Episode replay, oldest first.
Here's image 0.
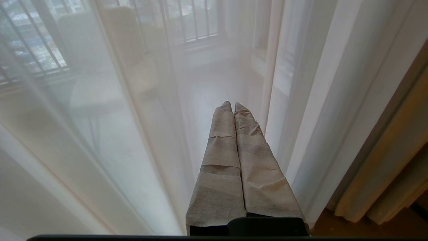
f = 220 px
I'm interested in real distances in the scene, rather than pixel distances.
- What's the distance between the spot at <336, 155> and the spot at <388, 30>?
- 41.5 cm
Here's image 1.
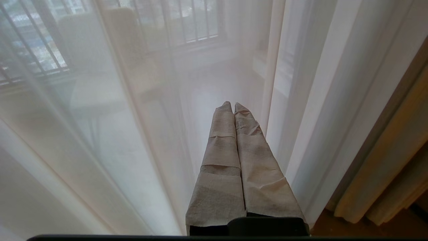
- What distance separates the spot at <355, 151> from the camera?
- 71.8 cm
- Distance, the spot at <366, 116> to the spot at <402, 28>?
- 24.5 cm
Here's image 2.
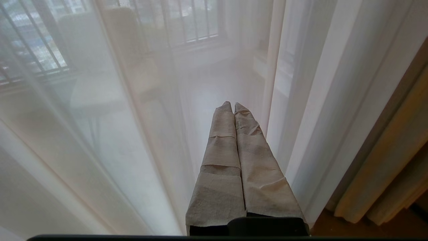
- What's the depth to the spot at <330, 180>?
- 81.6 cm
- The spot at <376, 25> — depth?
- 43.2 cm
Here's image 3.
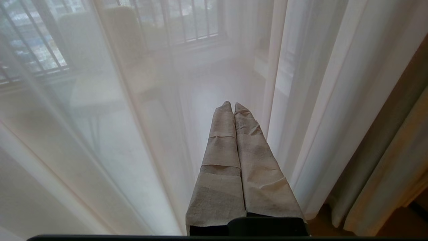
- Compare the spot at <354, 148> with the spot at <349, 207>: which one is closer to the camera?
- the spot at <354, 148>
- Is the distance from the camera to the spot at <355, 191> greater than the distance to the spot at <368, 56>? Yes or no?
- yes
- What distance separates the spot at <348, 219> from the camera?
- 97.6 cm
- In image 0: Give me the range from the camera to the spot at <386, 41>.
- 47.0 cm
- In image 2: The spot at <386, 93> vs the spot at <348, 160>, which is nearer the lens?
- the spot at <386, 93>
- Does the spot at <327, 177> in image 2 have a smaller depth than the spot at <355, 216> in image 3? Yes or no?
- yes
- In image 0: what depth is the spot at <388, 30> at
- 45.4 cm
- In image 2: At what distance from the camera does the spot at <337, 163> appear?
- 74.9 cm
